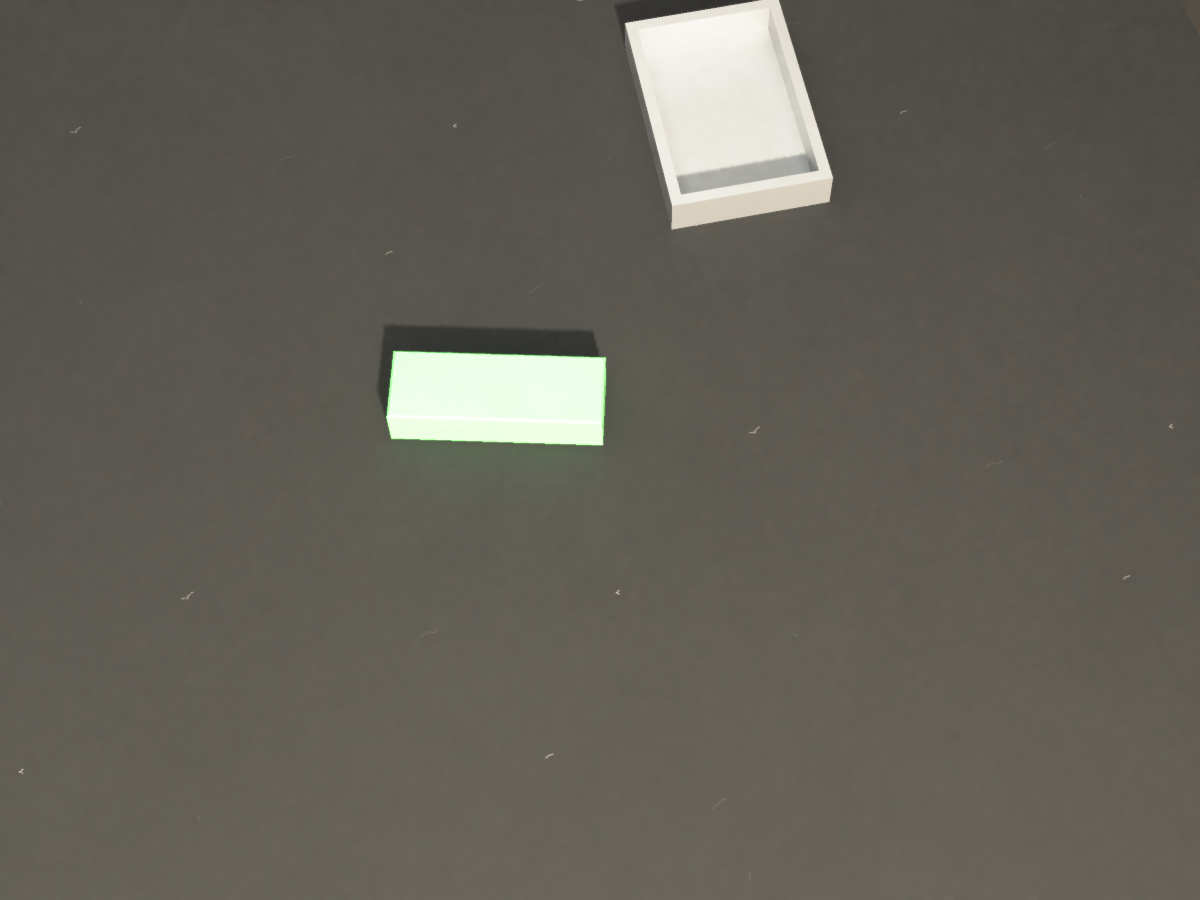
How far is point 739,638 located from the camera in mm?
712

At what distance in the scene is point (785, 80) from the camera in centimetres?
81.7

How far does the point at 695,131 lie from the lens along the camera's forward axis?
81.0cm

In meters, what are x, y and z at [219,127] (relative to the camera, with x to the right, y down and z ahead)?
(-0.158, -0.134, 0.819)

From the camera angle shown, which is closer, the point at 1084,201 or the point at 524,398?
the point at 524,398

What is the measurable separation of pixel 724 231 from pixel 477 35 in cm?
14.3

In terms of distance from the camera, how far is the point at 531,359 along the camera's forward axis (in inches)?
29.32

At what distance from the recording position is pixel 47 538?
0.735 m

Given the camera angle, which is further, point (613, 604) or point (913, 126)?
point (913, 126)

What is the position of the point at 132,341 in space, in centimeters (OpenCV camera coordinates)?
(-18.3, -4.3, 77.3)

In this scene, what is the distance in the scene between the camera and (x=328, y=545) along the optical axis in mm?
731

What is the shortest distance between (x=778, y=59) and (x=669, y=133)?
2.29 inches

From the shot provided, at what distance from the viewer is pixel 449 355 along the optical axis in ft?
2.448

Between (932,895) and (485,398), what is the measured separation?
0.789 feet

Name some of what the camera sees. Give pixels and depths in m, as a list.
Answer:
- tray (727, 113): 0.814 m

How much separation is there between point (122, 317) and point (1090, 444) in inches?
14.89

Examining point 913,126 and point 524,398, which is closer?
point 524,398

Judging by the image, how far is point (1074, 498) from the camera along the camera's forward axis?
28.94 inches
